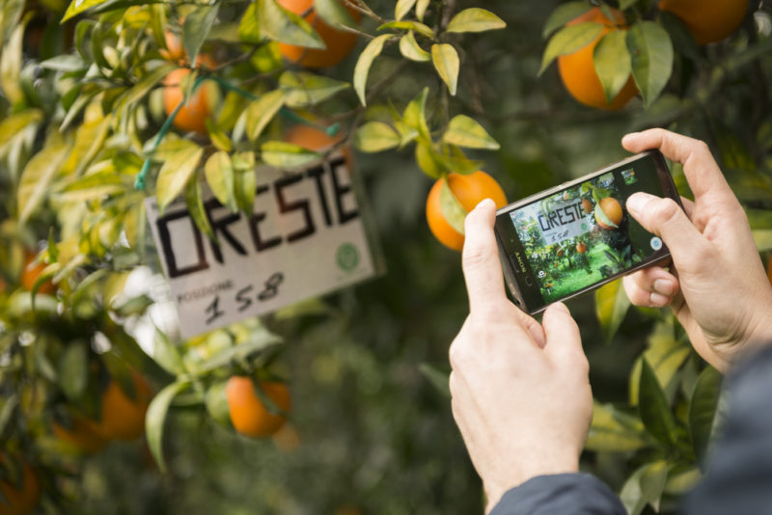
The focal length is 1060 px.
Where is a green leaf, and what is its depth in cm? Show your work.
Pixel: (703, 410)
Edge pixels: (697, 459), (709, 365)
Span in pixels = √((709 − 697)² + (459 − 365)²) = 95 px
True span ≈ 7.4 cm
Distance = focal length × true span / span in pixels = 1060 × 7.4 / 95 = 82.6 cm
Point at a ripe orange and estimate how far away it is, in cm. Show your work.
Pixel: (586, 67)
Edge pixels: (590, 10), (594, 106)
Span in pixels = √((594 − 590)² + (106 − 10)²) = 96 px
True span ≈ 7.9 cm
Distance = focal length × true span / span in pixels = 1060 × 7.9 / 96 = 87.2 cm
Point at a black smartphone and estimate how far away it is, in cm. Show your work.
Pixel: (580, 233)
Edge pixels: (505, 278), (671, 177)
Span in pixels = √((671 − 505)² + (278 − 177)²) = 194 px
True span ≈ 14.2 cm
Distance = focal length × true span / span in pixels = 1060 × 14.2 / 194 = 77.6 cm
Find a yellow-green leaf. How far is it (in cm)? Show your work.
Pixel: (40, 176)
Edge pixels: (18, 219), (60, 138)
Span in pixels = √((60 − 18)² + (219 − 138)²) = 91 px
True span ≈ 8.8 cm
Distance = focal length × true span / span in pixels = 1060 × 8.8 / 91 = 102.5 cm
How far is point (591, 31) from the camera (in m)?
0.836
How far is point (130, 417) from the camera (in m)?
1.141
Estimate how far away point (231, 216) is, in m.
0.951
